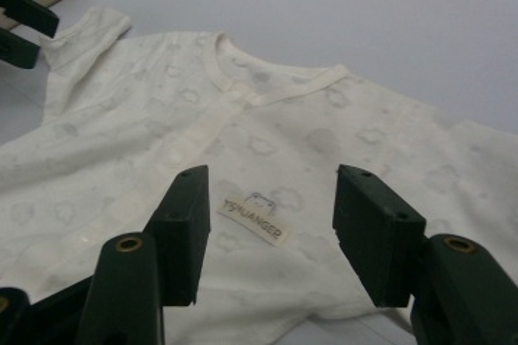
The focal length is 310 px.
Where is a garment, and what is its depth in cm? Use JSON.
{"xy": [167, 104], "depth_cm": 23.8}
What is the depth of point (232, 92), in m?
0.234
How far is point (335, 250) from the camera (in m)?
0.153
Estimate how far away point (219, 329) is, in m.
0.141
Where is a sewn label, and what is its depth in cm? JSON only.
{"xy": [245, 212], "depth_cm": 17.4}
